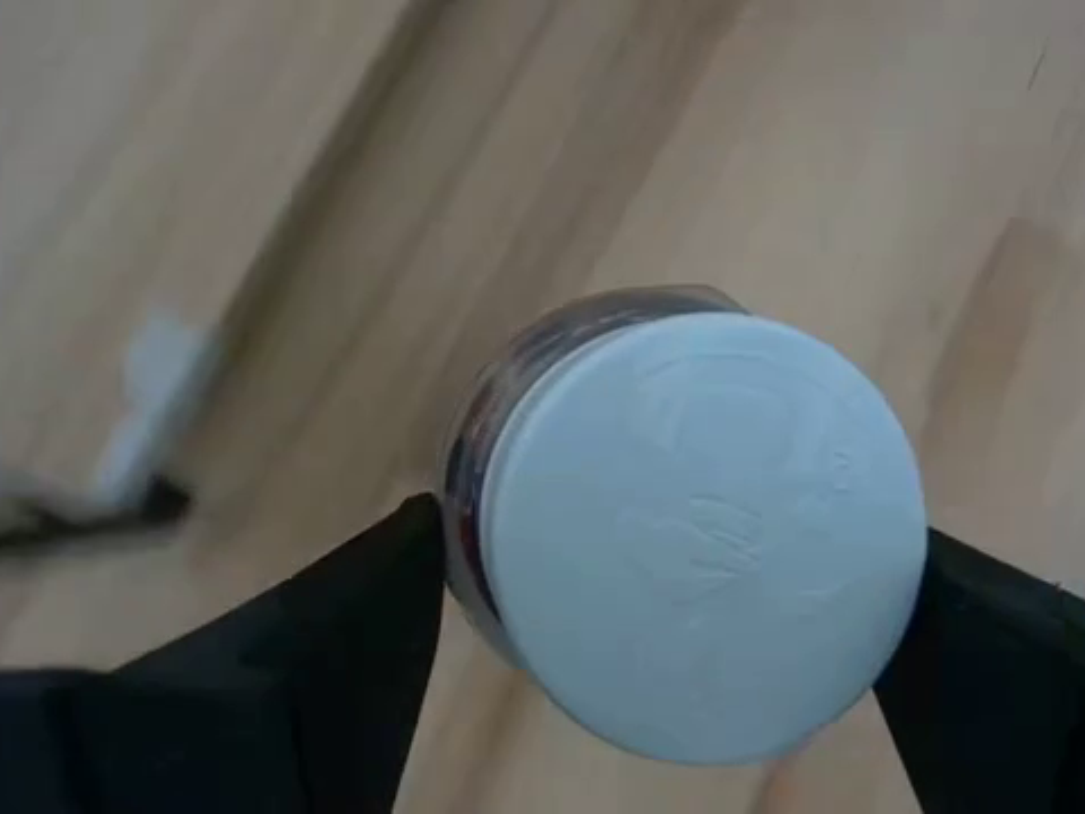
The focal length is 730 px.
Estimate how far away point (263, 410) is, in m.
0.208
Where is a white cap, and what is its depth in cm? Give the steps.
Position in the image: (534, 473)
Opposite edges: (582, 726), (783, 324)
Span in pixels = sqrt((783 - 582)^2 + (726 - 324)^2) = 449 px
True span: about 4.8 cm
Depth = focal length * true span / span in pixels = 730 * 4.8 / 449 = 7.8 cm
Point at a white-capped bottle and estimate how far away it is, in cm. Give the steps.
Position in the image: (695, 532)
Opposite edges: (581, 726), (782, 324)
Span in pixels = sqrt((782 - 581)^2 + (726 - 324)^2) = 449 px
True span: about 4.8 cm
Depth = focal length * true span / span in pixels = 730 * 4.8 / 449 = 7.8 cm
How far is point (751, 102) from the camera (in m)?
0.232
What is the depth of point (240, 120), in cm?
16.9
